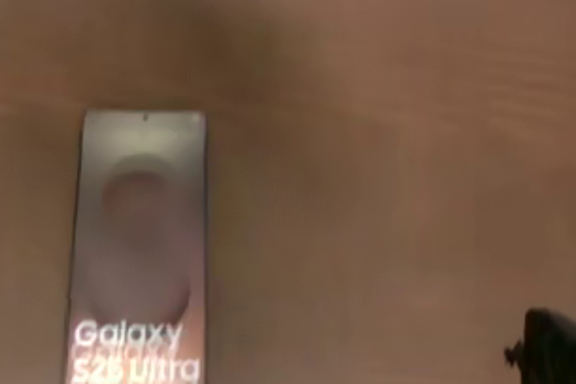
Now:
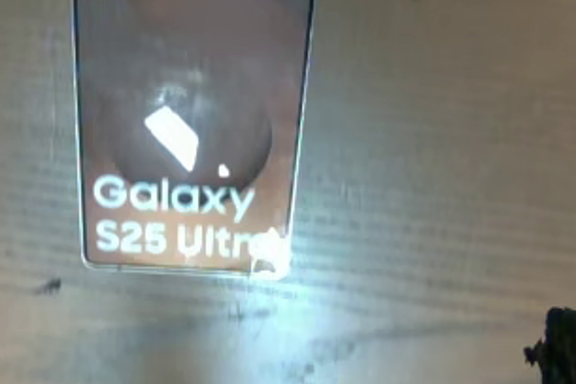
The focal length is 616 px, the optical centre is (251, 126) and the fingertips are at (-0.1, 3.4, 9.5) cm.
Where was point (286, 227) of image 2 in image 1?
[204, 354]
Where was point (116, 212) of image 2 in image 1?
[88, 350]
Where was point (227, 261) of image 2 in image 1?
out of view
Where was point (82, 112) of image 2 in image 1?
[72, 284]
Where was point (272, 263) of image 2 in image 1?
out of view
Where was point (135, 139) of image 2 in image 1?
[105, 295]
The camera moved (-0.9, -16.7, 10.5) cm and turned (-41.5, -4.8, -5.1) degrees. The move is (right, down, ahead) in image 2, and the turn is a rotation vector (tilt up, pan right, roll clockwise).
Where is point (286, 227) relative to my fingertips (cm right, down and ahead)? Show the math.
Match in image 1: (204, 354)
Lens distortion: small
Corrected for the turn = (204, 354) rotated by (41.5, 4.8, 5.1) degrees = (259, -115)
Parallax in y = -115 - 227 = -342 px
Pixels from centre = -115 - 126 = -241 px
Depth = (focal length * move down - pixels from centre * move ahead) / parallax = (616 * (-16.7) - (-241) * 10.5) / (-342) = (-10287.2 - (-2530.5)) / (-342) = -7756.7 / (-342) = 22.7 cm
Right of the camera = (x - centre x) * depth / focal length = (286 - 251) * 22.7 / 616 = 1.3 cm
Down from the camera = (y - centre y) * depth / focal length = (227 - 126) * 22.7 / 616 = 3.7 cm
From the fingertips = (right, down, depth) - fingertips = (1.3, 3.7, 22.7) - (-0.1, 3.4, 9.5) = (1.4, 0.3, 13.2) cm
Is that point where the fingertips would close? no
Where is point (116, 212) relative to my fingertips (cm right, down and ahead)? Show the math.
Match in image 1: (88, 350)
Lens distortion: small
Corrected for the turn = (88, 350) rotated by (41.5, 4.8, 5.1) degrees = (143, -130)
Parallax in y = -130 - 212 = -342 px
Pixels from centre = -130 - 126 = -256 px
Depth = (focal length * move down - pixels from centre * move ahead) / parallax = (616 * (-16.7) - (-256) * 10.5) / (-342) = (-10287.2 - (-2688)) / (-342) = -7599.2 / (-342) = 22.2 cm
Right of the camera = (x - centre x) * depth / focal length = (116 - 251) * 22.2 / 616 = -4.9 cm
Down from the camera = (y - centre y) * depth / focal length = (212 - 126) * 22.2 / 616 = 3.1 cm
From the fingertips = (right, down, depth) - fingertips = (-4.9, 3.1, 22.2) - (-0.1, 3.4, 9.5) = (-4.8, -0.3, 12.7) cm
Is that point where the fingertips would close? no
